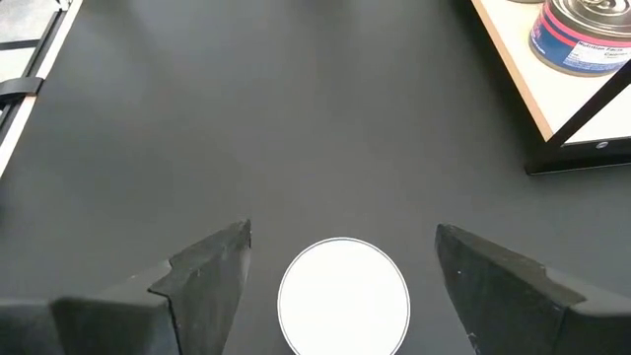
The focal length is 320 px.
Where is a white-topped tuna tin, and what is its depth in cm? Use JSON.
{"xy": [343, 295], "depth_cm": 20.8}
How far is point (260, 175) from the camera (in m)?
0.294
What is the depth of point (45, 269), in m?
0.267
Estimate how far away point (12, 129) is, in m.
0.346
